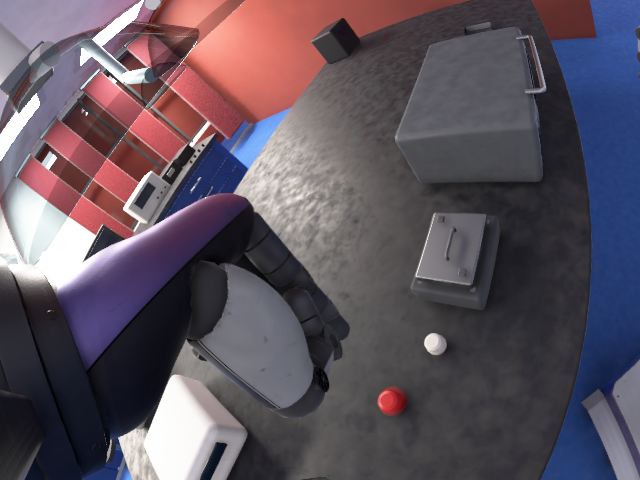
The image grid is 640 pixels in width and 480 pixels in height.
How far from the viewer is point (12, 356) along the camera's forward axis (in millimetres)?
38

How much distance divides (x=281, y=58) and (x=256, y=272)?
467.5 cm

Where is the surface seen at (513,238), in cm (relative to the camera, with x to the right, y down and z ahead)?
(45.6, -0.4, 57.9)

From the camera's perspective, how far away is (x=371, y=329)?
0.699 meters

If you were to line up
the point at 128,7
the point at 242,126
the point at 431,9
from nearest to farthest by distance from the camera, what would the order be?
the point at 431,9 < the point at 128,7 < the point at 242,126

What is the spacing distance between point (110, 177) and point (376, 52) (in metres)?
4.159

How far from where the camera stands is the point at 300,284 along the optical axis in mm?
241

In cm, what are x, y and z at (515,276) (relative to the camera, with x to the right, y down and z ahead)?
(43.0, 8.0, 53.5)

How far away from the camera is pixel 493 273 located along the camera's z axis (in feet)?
1.882

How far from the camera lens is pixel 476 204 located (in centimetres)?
69.1

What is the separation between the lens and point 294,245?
3.530 feet

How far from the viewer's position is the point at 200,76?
4915 mm

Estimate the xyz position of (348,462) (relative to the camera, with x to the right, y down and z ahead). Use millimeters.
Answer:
(65, 510, 527)

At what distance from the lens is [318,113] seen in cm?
163.0

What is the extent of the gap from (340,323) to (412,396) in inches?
16.37

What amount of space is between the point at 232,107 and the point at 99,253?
6.400m

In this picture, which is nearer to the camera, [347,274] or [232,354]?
[232,354]

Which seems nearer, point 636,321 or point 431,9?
point 636,321

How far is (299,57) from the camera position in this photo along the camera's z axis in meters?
3.774

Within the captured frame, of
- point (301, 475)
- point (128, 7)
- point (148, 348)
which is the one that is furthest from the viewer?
point (128, 7)

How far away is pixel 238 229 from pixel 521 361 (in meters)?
0.574

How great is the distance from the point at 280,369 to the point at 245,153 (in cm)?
531.3

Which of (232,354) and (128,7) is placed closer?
(232,354)
